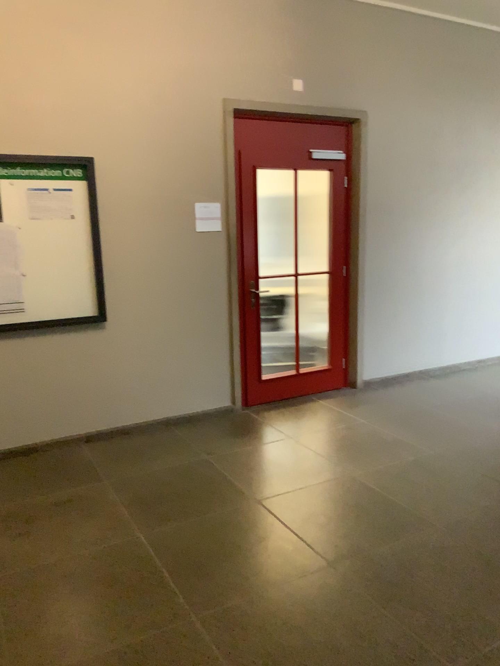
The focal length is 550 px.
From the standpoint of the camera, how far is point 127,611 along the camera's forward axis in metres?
2.22

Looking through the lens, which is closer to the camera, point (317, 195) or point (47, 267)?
point (47, 267)

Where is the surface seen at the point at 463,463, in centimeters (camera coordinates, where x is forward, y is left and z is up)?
(351, -137, -88)

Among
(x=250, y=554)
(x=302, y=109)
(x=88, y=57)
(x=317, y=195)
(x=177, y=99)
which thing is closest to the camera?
(x=250, y=554)

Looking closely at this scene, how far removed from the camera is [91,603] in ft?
7.44

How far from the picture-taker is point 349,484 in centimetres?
326

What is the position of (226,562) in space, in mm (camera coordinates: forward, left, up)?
(2529, 102, -1084)

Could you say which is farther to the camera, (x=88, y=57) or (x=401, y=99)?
(x=401, y=99)

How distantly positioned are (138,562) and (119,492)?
0.73 meters

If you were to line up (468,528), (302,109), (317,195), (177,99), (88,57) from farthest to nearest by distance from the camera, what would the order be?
(317,195) > (302,109) > (177,99) > (88,57) > (468,528)

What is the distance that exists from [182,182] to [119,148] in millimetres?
511

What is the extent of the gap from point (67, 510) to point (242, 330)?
203 cm

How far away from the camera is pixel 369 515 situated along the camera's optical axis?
2.91 meters

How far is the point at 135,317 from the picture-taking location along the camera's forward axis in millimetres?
4082

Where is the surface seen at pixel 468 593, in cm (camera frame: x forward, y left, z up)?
(228, -91, -111)

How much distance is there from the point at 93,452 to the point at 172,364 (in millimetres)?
890

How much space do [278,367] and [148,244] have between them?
163 cm

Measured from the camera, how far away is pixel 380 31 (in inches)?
186

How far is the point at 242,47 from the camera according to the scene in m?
4.18

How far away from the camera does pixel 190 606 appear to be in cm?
224

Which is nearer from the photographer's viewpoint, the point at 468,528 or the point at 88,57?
the point at 468,528

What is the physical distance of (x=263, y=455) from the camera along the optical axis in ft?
12.2

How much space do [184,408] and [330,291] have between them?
1672 mm
